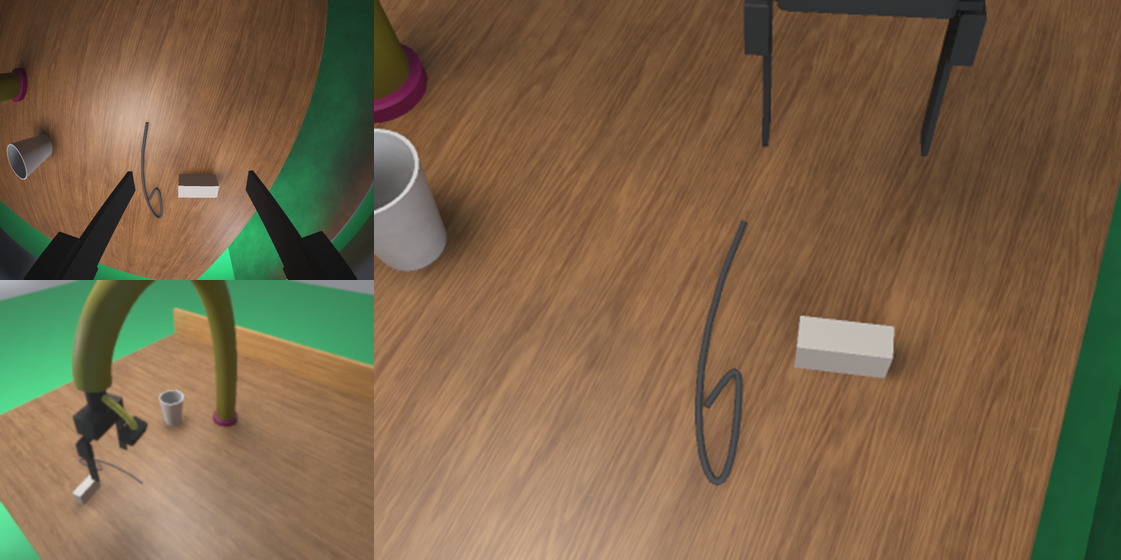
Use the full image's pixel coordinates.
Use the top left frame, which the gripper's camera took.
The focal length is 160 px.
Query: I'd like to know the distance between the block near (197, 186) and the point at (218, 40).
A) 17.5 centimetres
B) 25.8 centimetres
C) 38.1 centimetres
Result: B)
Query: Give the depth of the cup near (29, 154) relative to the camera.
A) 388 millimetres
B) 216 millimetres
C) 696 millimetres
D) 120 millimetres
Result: B)
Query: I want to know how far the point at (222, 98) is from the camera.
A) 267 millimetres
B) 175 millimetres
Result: A)
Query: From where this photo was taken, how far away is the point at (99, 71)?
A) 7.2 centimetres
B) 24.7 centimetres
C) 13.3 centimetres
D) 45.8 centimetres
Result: B)
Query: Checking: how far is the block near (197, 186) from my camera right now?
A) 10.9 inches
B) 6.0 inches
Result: A)
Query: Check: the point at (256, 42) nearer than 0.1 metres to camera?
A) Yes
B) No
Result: B)
